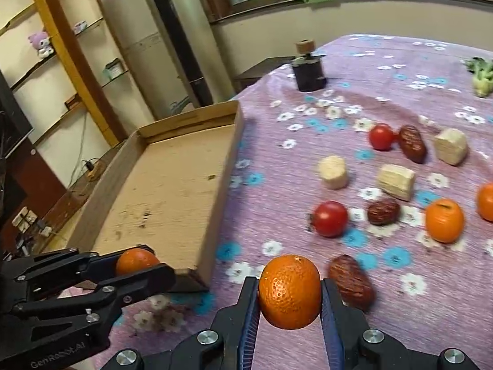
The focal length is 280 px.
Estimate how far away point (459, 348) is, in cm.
14.3
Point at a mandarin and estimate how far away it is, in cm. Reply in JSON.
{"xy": [491, 198], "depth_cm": 18.8}
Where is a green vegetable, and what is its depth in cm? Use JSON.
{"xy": [489, 74], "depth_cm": 33.1}
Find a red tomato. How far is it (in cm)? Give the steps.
Location: (330, 216)
Edge pixels: (322, 235), (338, 202)
Size in pixels = √((338 - 322)² + (235 - 202)²) = 37 px
Actual size ≈ 3.1 cm
Depth = focal length × actual size / size in pixels = 280 × 3.1 / 37 = 23.5 cm
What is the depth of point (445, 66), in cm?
42.8
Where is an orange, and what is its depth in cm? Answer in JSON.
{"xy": [289, 284], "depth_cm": 10.8}
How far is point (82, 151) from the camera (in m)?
1.65
